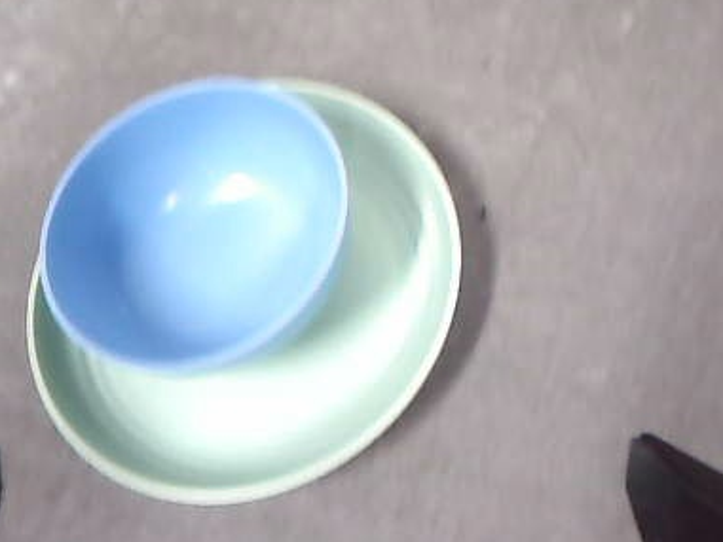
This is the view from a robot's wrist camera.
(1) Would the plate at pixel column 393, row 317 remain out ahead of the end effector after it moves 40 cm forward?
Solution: No.
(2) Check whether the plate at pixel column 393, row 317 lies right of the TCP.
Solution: Yes.
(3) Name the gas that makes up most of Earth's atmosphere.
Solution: Nitrogen makes up most of Earth's atmosphere.
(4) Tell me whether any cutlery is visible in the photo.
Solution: No, there is no cutlery.
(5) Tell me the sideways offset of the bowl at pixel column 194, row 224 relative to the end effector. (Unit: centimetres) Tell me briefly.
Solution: It comes to 5.8 cm to the left.
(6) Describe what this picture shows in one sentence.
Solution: A blue bowl sits inside a larger pale green dish on a greyish surface, with dark gripper tips at the edges of the view.
